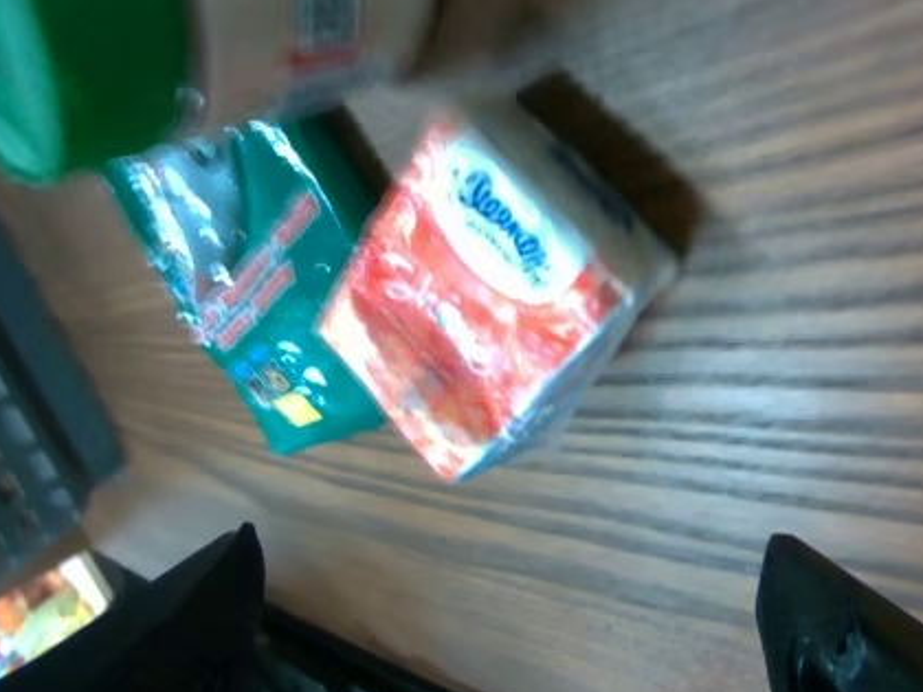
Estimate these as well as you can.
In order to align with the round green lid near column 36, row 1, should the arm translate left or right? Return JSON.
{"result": "left"}
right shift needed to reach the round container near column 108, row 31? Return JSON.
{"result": false}
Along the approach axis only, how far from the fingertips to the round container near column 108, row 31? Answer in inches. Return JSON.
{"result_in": 1.6}
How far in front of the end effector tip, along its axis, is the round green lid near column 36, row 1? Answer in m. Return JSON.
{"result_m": 0.034}
